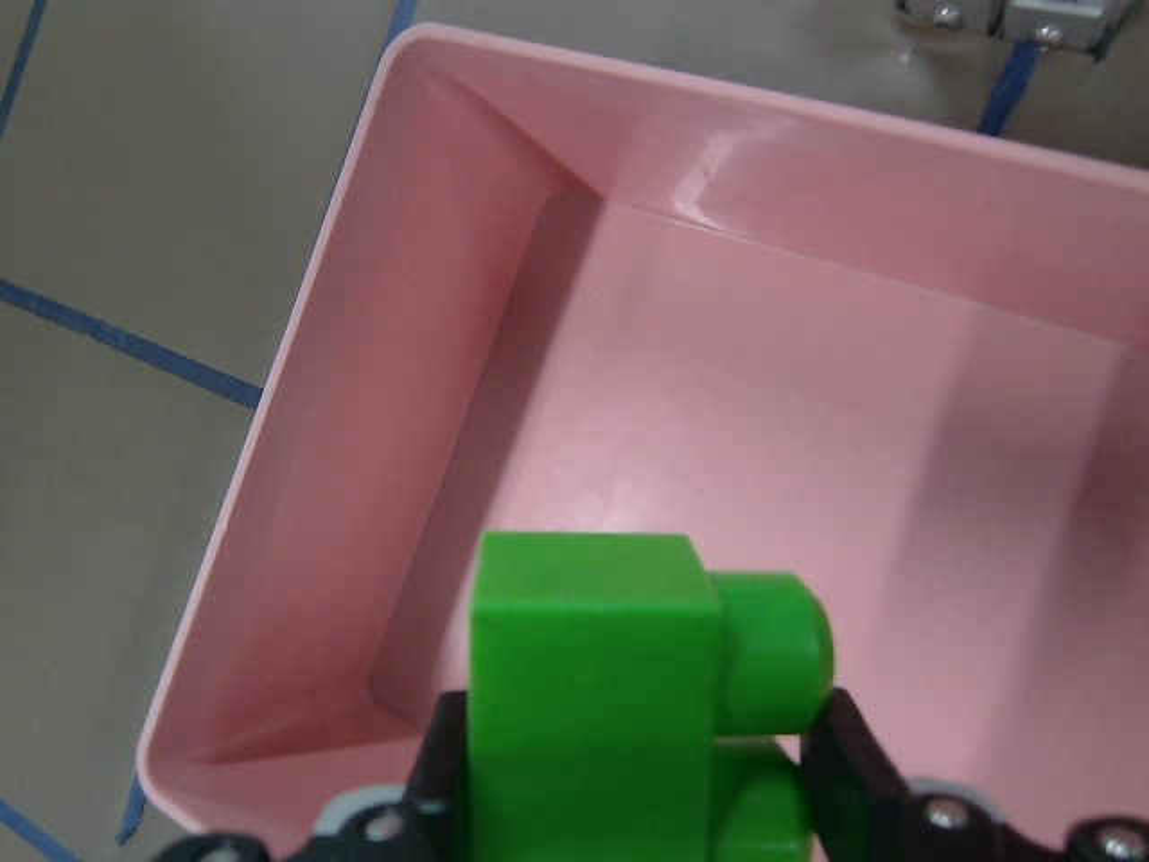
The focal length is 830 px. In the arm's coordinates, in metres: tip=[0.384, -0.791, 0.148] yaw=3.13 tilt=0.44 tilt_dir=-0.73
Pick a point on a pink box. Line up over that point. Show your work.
Pink box: pixel (828, 342)
Going straight down, the gripper lands at: (639, 731)
Offset right in the picture ≈ 0.035 m
Offset up in the picture ≈ 0.108 m
Picture right, in the arm's axes = (cos(yaw), sin(yaw)) = (cos(3.13), sin(3.13)) = (-1.000, 0.012)
Picture up, in the arm's axes = (-sin(yaw), cos(yaw)) = (-0.012, -1.000)
Move = offset right × picture right + offset up × picture up = 0.035 × (-1.000, 0.012) + 0.108 × (-0.012, -1.000) = (-0.036, -0.108) m
New position = tip + move = (0.384, -0.791) + (-0.036, -0.108) = (0.348, -0.899) m
Length of the move = √((-0.036)² + (-0.108)²) = 0.114 m
Lined up before the move (within 0.02 m)? 0.114 ≥ 0.02, so no
